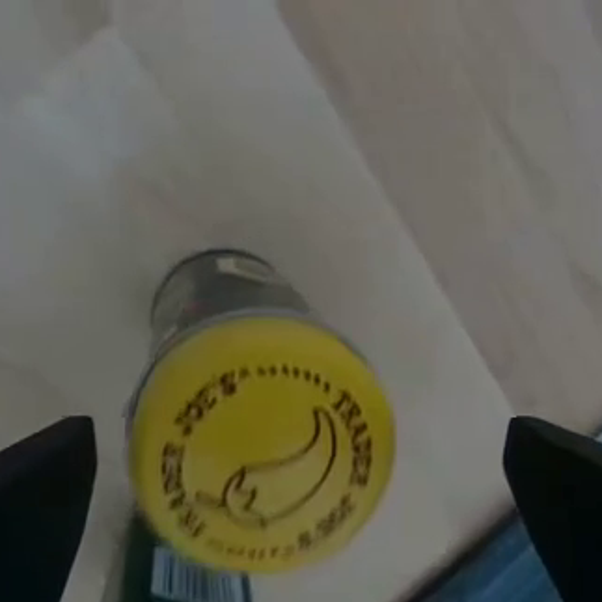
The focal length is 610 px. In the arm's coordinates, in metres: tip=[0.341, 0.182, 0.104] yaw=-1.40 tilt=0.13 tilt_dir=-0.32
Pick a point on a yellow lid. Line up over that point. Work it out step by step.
Yellow lid: pixel (261, 442)
Going straight down, the gripper lands at: (314, 440)
Error right in the image ≈ -0.010 m
Error up in the image ≈ 0.002 m
Image right, in the arm's axes = (cos(yaw), sin(yaw)) = (cos(-1.40), sin(-1.40)) = (0.170, -0.985)
Image up, in the arm's axes = (-sin(yaw), cos(yaw)) = (0.985, 0.170)
Move = error right · image right + error up · image up = -0.010 · (0.170, -0.985) + 0.002 · (0.985, 0.170) = (0.000, 0.010) m
Goal = tip + move = (0.341, 0.182) + (0.000, 0.010) = (0.341, 0.192) m
Distance to move = √(0.000² + 0.010²) = 0.010 m
Lined up to begin with (within 0.02 m)? 0.010 < 0.02, so yes
